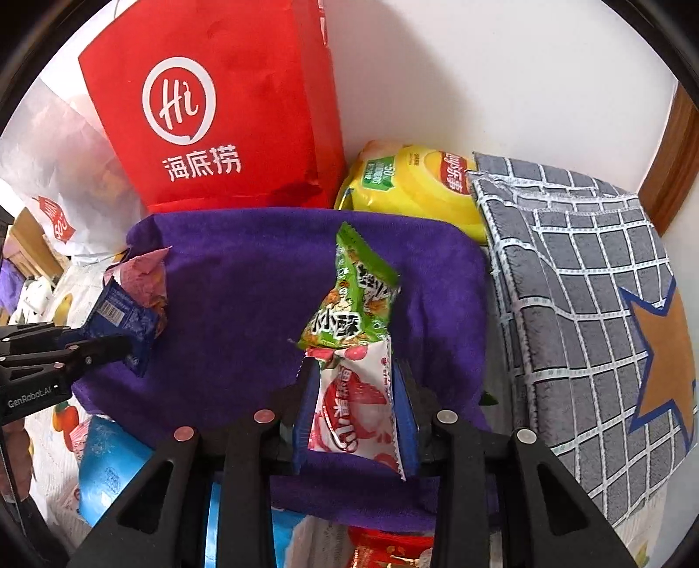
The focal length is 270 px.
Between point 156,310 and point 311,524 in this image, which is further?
point 156,310

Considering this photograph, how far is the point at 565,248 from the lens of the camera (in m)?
0.183

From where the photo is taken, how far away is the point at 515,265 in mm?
144

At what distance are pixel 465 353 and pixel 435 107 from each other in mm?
245

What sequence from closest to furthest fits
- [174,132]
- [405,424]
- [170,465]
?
[170,465]
[405,424]
[174,132]

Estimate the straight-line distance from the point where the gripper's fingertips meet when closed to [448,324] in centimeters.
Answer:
6.7

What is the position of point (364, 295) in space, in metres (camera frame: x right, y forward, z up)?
(0.005, 0.152, 0.001)

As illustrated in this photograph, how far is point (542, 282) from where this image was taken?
13.8 centimetres

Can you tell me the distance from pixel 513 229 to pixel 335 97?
20.2 centimetres

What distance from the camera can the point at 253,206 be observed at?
22.2cm

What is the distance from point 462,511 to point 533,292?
0.132 m

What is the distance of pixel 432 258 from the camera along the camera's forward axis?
0.643ft

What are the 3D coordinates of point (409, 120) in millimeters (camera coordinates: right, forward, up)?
(59, 239, 189)

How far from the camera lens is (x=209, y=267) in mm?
229

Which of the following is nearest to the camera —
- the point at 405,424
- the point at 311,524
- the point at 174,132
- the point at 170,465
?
the point at 170,465

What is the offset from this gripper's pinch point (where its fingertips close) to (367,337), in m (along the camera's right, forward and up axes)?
(0.006, 0.016, 0.015)

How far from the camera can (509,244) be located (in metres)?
0.151

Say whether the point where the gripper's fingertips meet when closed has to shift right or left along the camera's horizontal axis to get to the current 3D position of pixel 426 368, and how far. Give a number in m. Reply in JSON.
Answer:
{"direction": "right", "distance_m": 0.043}

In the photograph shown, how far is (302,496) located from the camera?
0.107 metres

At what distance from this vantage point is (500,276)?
6.42 inches

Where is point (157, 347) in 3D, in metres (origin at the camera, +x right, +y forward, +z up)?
(-0.169, 0.184, -0.043)

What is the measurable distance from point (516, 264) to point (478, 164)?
5.04 inches

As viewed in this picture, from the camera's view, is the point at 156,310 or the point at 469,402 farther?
the point at 156,310

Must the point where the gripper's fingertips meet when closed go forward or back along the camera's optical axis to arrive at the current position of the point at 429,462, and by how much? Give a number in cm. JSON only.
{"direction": "back", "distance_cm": 6.8}

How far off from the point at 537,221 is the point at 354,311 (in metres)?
0.185

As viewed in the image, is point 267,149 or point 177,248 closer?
point 267,149
